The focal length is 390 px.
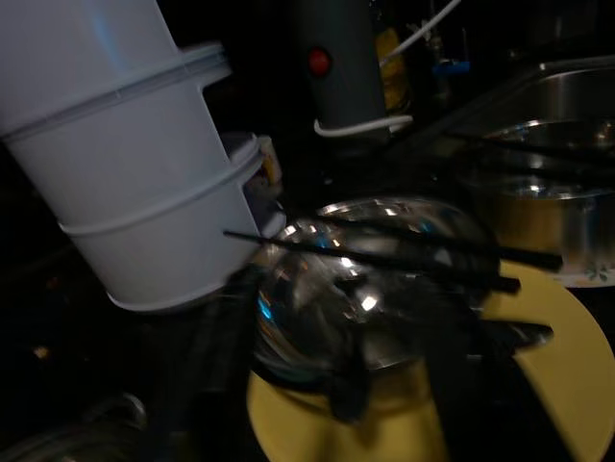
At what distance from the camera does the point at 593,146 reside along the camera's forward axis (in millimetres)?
314

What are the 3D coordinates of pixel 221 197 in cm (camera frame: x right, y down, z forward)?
(-8.2, -2.9, 37.2)

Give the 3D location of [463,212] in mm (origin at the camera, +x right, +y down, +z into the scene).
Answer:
(105, -10, 258)

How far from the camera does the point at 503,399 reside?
0.07 m

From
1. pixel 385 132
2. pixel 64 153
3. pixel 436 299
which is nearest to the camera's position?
pixel 436 299

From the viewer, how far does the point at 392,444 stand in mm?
201

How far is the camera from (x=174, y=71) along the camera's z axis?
0.33 meters

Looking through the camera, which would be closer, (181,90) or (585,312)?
(585,312)

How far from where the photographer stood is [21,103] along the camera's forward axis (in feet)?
1.00

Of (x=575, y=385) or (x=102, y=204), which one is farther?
(x=102, y=204)

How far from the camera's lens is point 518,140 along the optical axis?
0.35m

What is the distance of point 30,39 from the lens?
0.28m

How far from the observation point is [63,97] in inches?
11.80

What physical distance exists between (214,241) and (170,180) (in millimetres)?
71

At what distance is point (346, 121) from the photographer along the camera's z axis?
59.7cm

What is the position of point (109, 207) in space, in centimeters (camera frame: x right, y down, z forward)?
(-17.6, -1.8, 34.3)

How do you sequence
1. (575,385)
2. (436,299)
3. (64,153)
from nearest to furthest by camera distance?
(436,299) → (575,385) → (64,153)

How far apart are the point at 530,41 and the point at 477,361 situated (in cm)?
106.2

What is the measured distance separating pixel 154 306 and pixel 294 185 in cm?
29.9

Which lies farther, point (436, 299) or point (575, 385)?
point (575, 385)

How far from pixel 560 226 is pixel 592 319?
6.9 centimetres

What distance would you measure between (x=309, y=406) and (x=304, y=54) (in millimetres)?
493

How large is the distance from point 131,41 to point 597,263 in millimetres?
377
